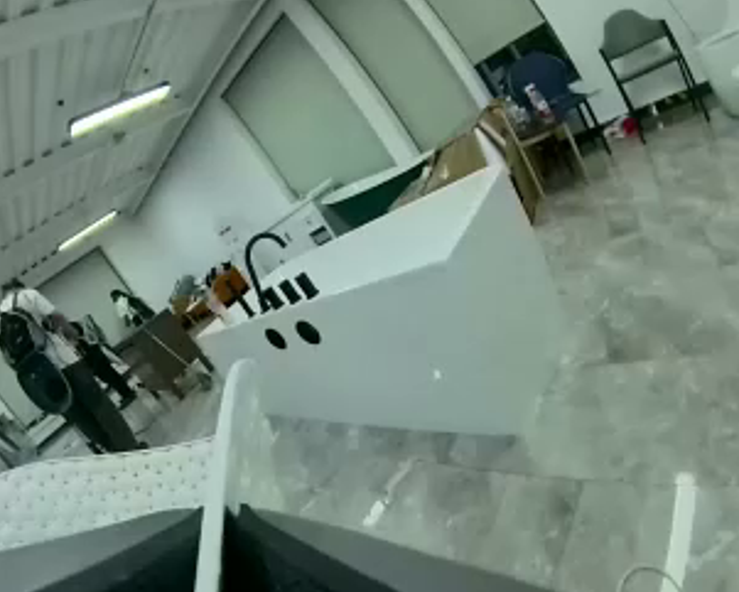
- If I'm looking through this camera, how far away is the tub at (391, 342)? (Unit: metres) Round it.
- 1.12 m.
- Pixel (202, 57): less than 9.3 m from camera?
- Yep.
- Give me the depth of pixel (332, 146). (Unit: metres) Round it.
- 4.28 m.
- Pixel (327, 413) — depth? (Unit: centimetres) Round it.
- 155 cm.
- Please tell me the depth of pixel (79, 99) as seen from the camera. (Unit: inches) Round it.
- 102 in.
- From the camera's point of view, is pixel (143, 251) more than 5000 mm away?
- Yep.
